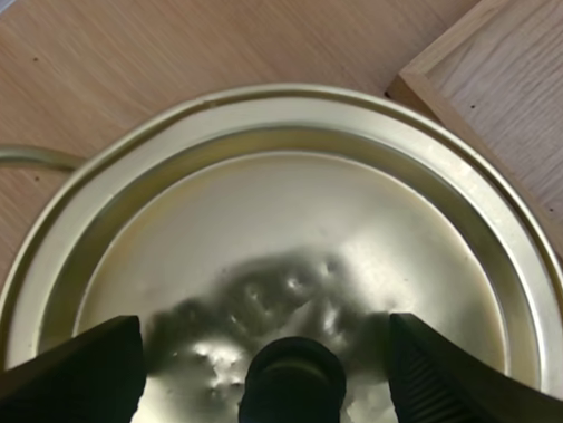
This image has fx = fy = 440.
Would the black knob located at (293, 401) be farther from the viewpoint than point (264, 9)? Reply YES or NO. NO
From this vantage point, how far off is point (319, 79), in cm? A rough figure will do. The camera is 20 cm from point (319, 79).
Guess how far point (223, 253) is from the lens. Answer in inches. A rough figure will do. About 5 in.
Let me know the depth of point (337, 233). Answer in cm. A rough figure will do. It's about 13 cm away.
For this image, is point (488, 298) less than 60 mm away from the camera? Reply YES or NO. NO
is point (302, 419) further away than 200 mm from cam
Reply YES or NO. NO
